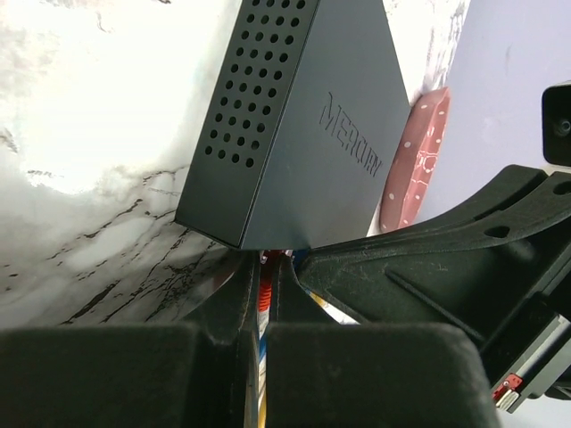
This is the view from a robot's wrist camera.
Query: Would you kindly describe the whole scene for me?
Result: A dark grey box marked MERCURY, with rows of holes along one side, is in view above a white surface with dark marble-like veins. Parts of a black gripper appear at the bottom and right, with some colourful strands visible near the box. A pinkish-red item with pale spots lies in the background.
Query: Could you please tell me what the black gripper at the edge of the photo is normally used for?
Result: It is normally used for grasping and holding objects.
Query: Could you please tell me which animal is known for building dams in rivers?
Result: The beaver
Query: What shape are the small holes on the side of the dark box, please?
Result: Small and round
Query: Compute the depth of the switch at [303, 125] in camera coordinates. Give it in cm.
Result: 10.6 centimetres
